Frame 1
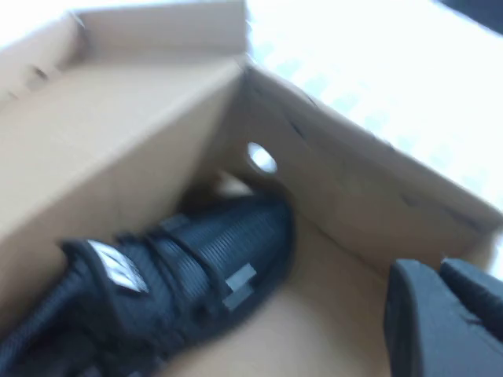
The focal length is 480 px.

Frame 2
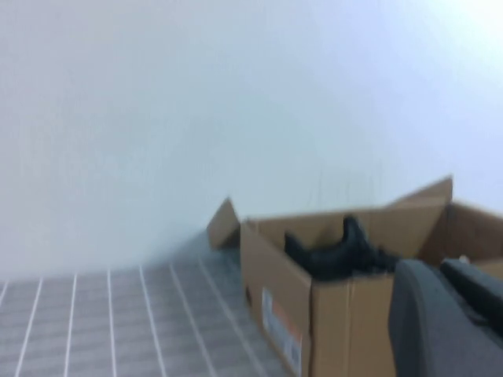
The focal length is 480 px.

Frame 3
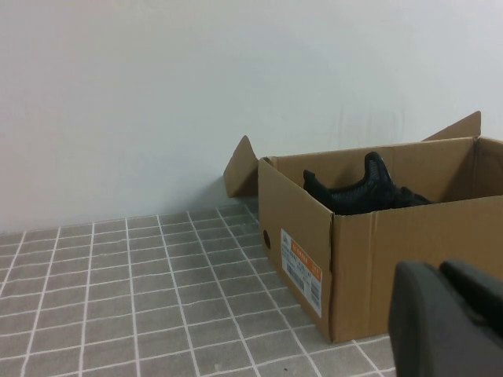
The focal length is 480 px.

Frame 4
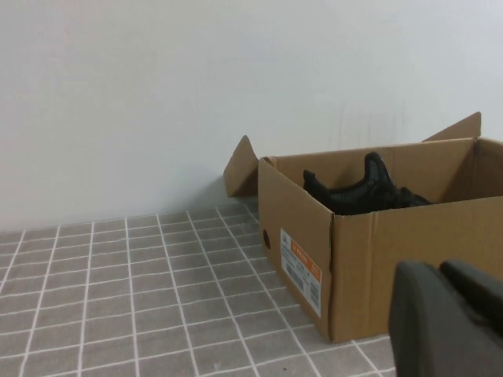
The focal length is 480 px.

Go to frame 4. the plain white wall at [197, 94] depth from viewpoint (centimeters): 73
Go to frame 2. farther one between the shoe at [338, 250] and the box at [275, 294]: shoe
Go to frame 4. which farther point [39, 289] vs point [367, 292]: point [39, 289]
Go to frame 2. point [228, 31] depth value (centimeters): 73
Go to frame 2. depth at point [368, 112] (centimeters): 84
